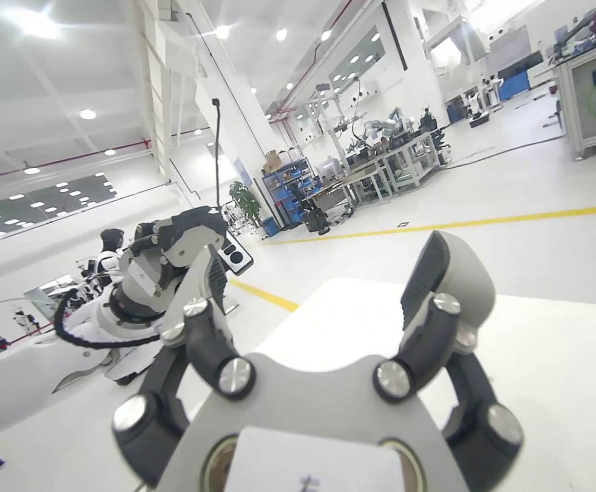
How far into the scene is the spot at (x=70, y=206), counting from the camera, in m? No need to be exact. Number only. 5.3
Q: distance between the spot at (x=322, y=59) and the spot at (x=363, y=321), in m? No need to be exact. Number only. 8.0
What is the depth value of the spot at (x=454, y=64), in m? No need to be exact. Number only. 5.7
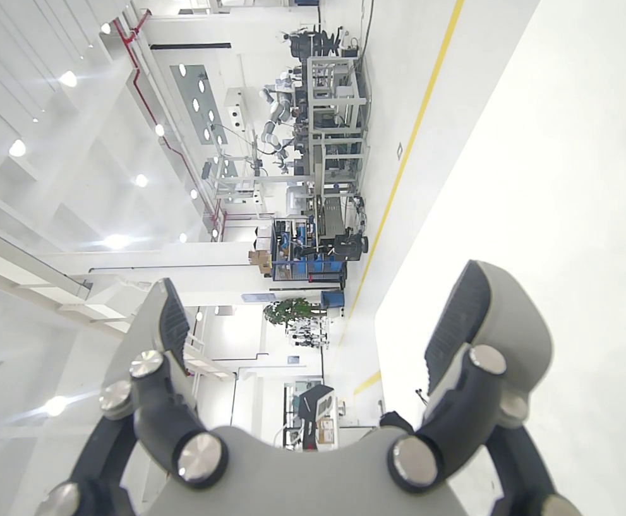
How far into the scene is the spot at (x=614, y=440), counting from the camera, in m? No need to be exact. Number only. 0.2
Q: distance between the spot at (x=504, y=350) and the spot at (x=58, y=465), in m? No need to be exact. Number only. 6.4
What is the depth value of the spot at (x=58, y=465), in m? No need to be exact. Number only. 4.2
